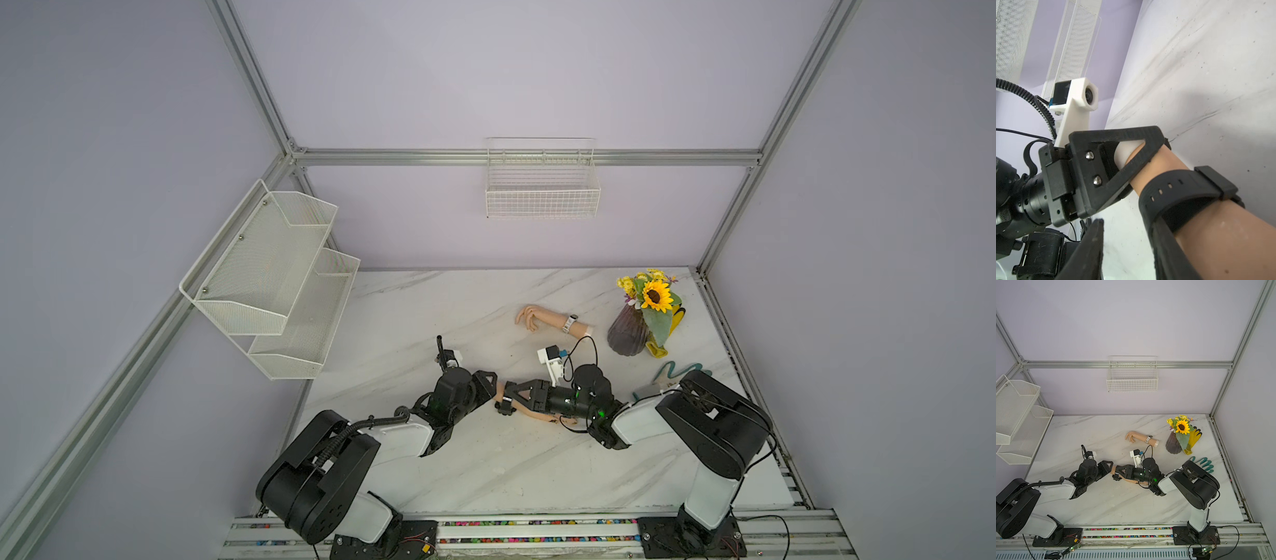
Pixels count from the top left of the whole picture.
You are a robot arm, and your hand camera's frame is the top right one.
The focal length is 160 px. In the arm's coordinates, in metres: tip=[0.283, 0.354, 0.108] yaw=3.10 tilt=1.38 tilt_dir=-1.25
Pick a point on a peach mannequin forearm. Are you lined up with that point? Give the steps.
Peach mannequin forearm: pixel (1256, 242)
Spot straight below the gripper: (1226, 241)
Offset right in the picture ~ 0.044 m
Offset up in the picture ~ -0.009 m
Picture right, in the arm's axes = (cos(yaw), sin(yaw)) = (cos(3.10), sin(3.10)) = (-0.999, 0.042)
Picture up, in the arm's axes = (-sin(yaw), cos(yaw)) = (-0.042, -0.999)
Move = offset right * picture right + offset up * picture up = 0.044 * (-0.999, 0.042) + (-0.009) * (-0.042, -0.999) = (-0.044, 0.011) m
Goal = tip + move = (0.283, 0.354) + (-0.044, 0.011) = (0.239, 0.365) m
Length of the move = sqrt((-0.044)**2 + 0.011**2) = 0.045 m
Lined up (within 0.02 m)? 0.045 >= 0.02, so no
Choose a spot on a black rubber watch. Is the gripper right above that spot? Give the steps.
Black rubber watch: pixel (1184, 184)
Spot straight below the gripper: (1226, 241)
Offset right in the picture ~ 0.030 m (measured parallel to the ground, though from here the point appears left of the landing spot)
Offset up in the picture ~ 0.018 m
Picture right, in the arm's axes = (cos(yaw), sin(yaw)) = (cos(3.10), sin(3.10)) = (-0.999, 0.042)
Picture up, in the arm's axes = (-sin(yaw), cos(yaw)) = (-0.042, -0.999)
Move = offset right * picture right + offset up * picture up = 0.030 * (-0.999, 0.042) + 0.018 * (-0.042, -0.999) = (-0.031, -0.017) m
Goal = tip + move = (0.283, 0.354) + (-0.031, -0.017) = (0.252, 0.337) m
Length of the move = sqrt((-0.031)**2 + (-0.017)**2) = 0.035 m
Lined up (within 0.02 m)? 0.035 >= 0.02, so no
